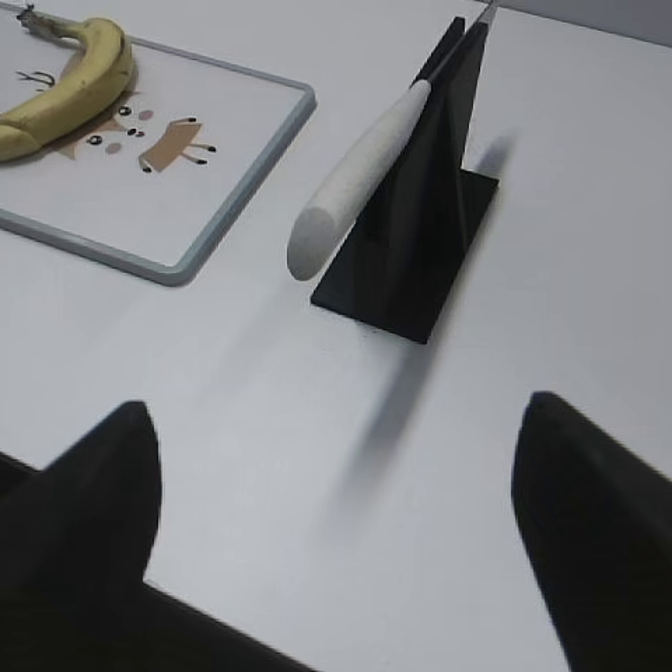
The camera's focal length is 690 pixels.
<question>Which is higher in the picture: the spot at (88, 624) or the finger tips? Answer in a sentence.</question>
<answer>In the picture, the finger tips appear higher than the spot at (88, 624).</answer>
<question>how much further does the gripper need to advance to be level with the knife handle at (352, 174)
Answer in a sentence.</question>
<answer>The fingertips would draw even with the knife handle at (352, 174) after a forward move of 18.9 centimetres.</answer>
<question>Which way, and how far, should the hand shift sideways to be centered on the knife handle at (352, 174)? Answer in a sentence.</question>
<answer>The lateral move that lines the hand up with the knife handle at (352, 174) is 0.8 centimetres to the right.</answer>
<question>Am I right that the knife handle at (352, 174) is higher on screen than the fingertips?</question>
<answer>Yes.</answer>
